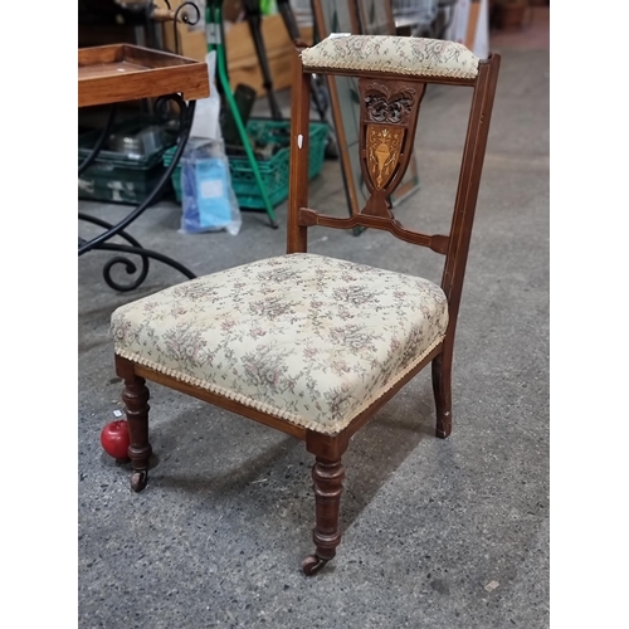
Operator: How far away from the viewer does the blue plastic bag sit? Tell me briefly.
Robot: The depth of the blue plastic bag is 3.22 m.
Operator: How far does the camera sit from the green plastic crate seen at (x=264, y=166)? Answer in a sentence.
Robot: Looking through the camera, the green plastic crate seen at (x=264, y=166) is about 3.31 m away.
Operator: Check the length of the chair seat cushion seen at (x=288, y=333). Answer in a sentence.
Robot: The span of the chair seat cushion seen at (x=288, y=333) along its longest direction is 0.58 m.
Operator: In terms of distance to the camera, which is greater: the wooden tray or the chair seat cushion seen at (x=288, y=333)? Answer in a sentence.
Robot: Of the wooden tray and the chair seat cushion seen at (x=288, y=333), the one farther from the camera is the wooden tray.
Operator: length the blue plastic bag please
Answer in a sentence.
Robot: The true length of the blue plastic bag, not its pixel size, is 0.28 m.
